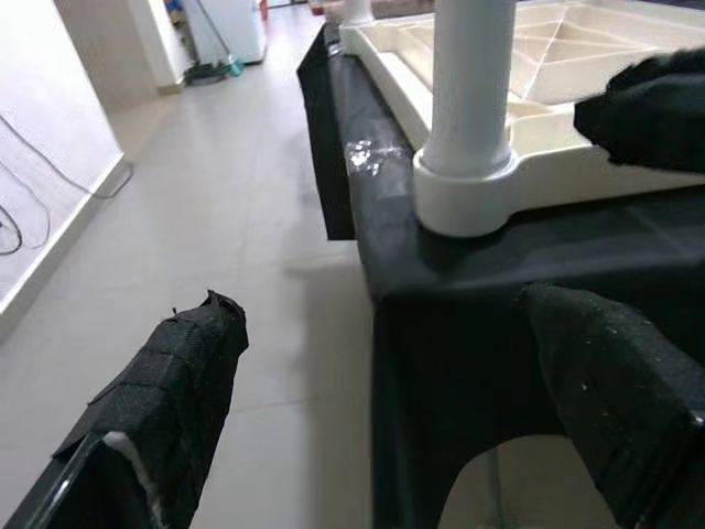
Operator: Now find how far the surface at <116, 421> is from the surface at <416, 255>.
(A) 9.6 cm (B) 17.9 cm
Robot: (B) 17.9 cm
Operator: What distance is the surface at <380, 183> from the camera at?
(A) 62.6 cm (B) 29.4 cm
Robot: (B) 29.4 cm
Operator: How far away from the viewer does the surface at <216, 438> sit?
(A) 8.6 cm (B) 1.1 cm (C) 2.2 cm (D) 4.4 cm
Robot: (A) 8.6 cm
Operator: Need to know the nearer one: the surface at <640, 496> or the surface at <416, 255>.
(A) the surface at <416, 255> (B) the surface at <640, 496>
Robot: (B) the surface at <640, 496>
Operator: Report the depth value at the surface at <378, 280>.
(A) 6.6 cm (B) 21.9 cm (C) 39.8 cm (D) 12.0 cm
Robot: (B) 21.9 cm
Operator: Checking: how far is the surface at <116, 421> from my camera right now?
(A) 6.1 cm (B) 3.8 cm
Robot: (A) 6.1 cm
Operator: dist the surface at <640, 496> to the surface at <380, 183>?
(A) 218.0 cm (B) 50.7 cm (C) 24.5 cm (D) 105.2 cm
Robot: (C) 24.5 cm
